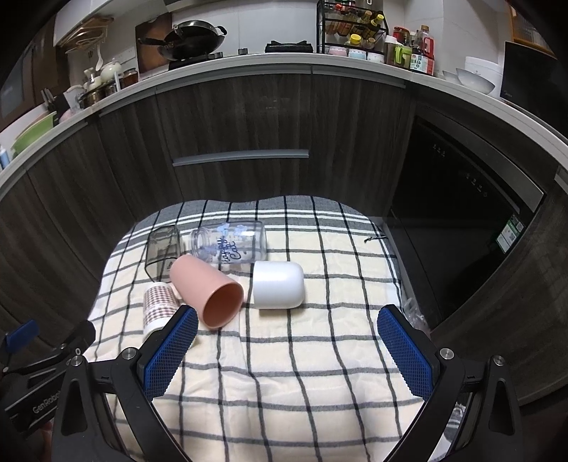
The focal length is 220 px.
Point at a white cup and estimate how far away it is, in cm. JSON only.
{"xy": [277, 281], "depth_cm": 27.5}
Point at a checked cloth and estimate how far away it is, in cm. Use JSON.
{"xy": [304, 384], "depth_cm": 23.5}
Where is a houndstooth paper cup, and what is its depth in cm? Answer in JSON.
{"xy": [160, 304], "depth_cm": 24.9}
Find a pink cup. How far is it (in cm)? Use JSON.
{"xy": [204, 288], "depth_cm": 25.6}
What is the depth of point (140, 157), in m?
0.786
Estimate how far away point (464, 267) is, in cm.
46.9
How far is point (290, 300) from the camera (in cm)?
28.0
